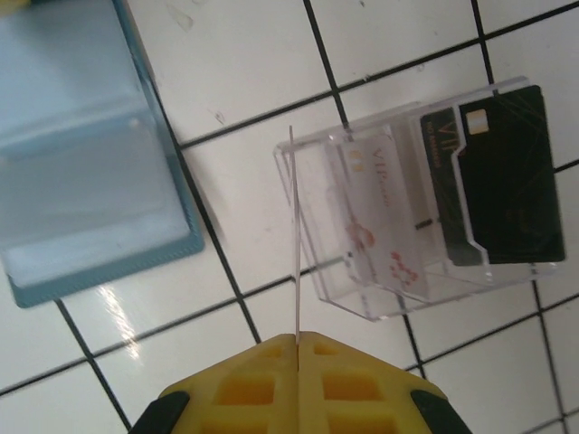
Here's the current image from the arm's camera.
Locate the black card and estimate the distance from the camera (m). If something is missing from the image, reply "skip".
<507, 181>, 0.179 metres
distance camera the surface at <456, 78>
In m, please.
0.224 metres
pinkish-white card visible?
yes
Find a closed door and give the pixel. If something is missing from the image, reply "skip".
skip
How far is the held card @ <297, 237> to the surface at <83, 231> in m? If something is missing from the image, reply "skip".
0.123 metres
